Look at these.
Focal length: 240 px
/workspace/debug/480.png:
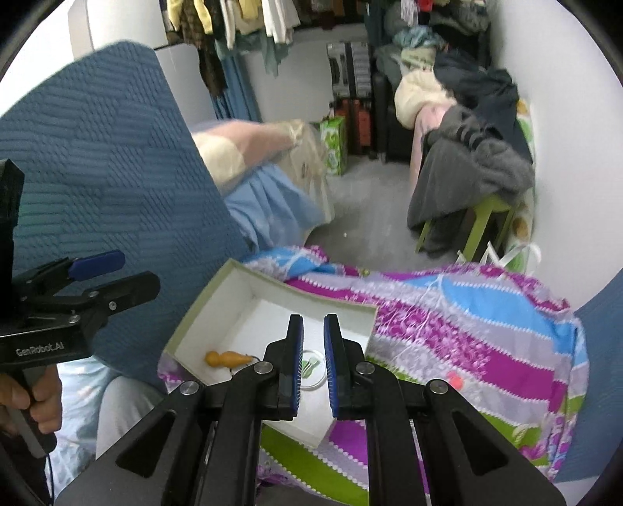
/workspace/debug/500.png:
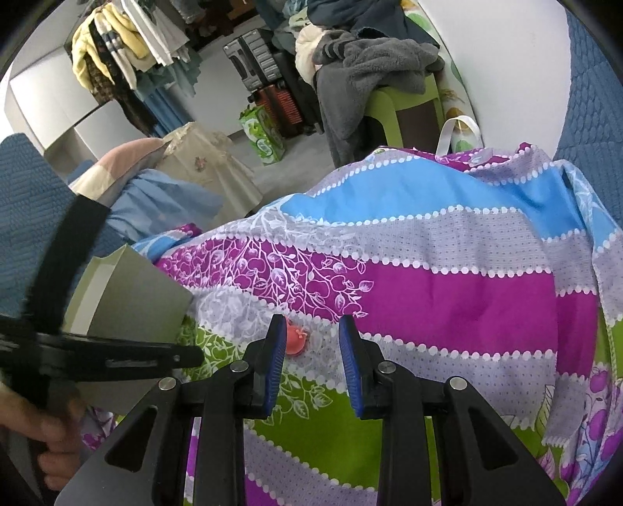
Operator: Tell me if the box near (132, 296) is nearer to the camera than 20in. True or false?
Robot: true
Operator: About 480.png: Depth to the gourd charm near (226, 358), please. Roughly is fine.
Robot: ~14in
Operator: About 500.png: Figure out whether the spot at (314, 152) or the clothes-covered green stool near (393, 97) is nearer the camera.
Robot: the clothes-covered green stool near (393, 97)
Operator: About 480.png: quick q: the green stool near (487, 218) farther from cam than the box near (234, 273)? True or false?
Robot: true
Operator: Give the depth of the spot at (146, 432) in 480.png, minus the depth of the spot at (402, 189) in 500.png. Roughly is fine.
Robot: -7in
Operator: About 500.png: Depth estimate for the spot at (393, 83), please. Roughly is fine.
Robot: ~15in
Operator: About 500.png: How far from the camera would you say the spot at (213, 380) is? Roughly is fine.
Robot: ~3in
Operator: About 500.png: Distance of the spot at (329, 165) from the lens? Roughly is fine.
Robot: ~45in
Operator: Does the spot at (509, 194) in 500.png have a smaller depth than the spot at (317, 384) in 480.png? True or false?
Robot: true
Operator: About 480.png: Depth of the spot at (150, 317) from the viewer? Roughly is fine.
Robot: ~12in
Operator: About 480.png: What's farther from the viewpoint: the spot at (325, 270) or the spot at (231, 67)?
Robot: the spot at (231, 67)
